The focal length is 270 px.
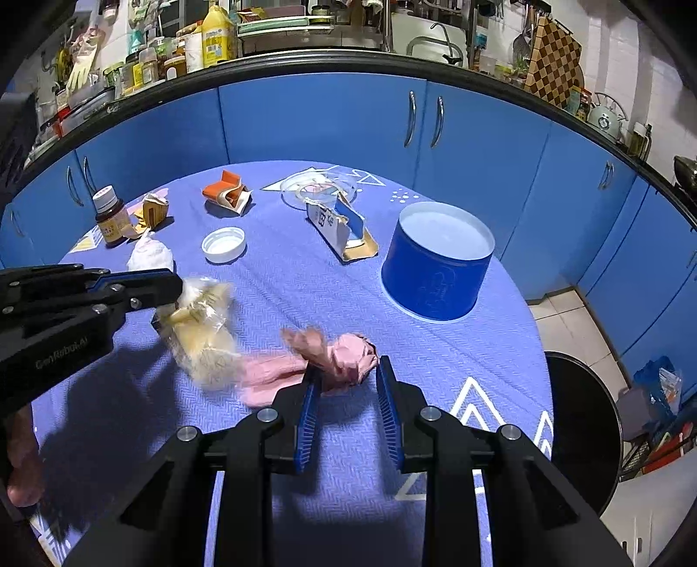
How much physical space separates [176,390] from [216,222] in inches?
7.34

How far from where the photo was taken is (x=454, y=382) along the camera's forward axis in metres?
0.149

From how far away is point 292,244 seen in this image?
23.1 cm

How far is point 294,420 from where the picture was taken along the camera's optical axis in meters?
0.078

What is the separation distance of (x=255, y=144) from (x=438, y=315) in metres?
0.440

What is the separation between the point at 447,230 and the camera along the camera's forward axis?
0.170 meters

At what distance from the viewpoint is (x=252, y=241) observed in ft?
0.766

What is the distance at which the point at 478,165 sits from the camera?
0.511 m

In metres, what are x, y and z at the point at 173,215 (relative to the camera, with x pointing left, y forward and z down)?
(0.217, 0.270, -0.100)

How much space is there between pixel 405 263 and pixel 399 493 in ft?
0.449

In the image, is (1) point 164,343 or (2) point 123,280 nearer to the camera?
(2) point 123,280

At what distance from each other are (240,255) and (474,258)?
185 millimetres

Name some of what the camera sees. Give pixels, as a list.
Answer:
- pink crumpled wrapper [344,358]
- clear plastic wrapper [201,325]

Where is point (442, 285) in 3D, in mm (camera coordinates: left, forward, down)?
(-60, 162, -7)

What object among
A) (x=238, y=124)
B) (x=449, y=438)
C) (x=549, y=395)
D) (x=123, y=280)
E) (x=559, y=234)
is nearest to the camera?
(x=449, y=438)

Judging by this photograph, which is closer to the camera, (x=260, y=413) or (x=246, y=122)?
(x=260, y=413)

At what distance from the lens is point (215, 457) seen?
62 mm

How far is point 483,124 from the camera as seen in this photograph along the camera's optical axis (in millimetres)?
432
